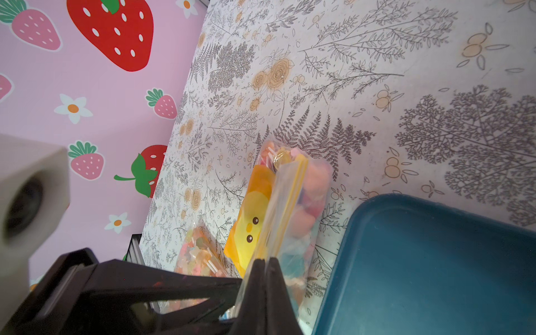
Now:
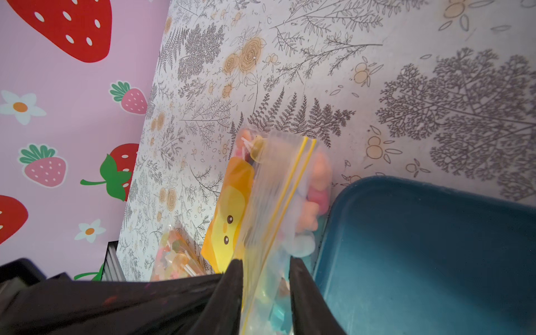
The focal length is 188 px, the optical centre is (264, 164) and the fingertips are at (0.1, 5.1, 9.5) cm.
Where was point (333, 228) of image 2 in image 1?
[350, 238]
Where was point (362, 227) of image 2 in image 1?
[378, 239]
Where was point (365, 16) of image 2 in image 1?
[388, 48]
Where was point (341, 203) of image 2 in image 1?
[358, 216]
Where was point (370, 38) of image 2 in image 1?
[392, 68]
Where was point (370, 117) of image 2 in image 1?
[390, 139]
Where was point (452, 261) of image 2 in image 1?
[461, 276]
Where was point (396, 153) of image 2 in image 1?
[412, 174]
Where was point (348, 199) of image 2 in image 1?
[366, 213]
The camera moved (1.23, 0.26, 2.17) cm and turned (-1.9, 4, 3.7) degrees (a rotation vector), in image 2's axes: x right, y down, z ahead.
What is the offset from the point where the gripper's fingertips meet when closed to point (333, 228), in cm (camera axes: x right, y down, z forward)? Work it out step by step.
Same point in image 1: (350, 238)
Lens distortion: small
Corrected for the turn = (350, 238) rotated by (1.9, -4, -3.7) degrees = (338, 224)
Disparity in x = 338 − 333 = 5 px, too small to triangulate
Depth by eye ≈ 14.4 cm
Right of the camera ≈ 5.3 cm
Down from the camera ≈ 4.6 cm
Offset = (right, down, depth) − fingertips = (5.3, 4.6, 14.4) − (0.1, 5.1, 9.5) = (5.2, -0.5, 4.9) cm
Would closing now pinch that exact spot? no
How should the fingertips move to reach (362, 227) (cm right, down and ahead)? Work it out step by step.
Same point in image 1: (378, 239)
Lens distortion: small
Corrected for the turn = (378, 239) rotated by (1.9, -4, -3.7) degrees = (364, 222)
Disparity in y = 222 − 227 = -5 px, too small to triangulate
Depth by eye ≈ 13.7 cm
Right of the camera ≈ 7.2 cm
Down from the camera ≈ 4.3 cm
Offset = (right, down, depth) − fingertips = (7.2, 4.3, 13.7) − (0.1, 5.1, 9.5) = (7.1, -0.8, 4.2) cm
Would closing now pinch that exact spot? no
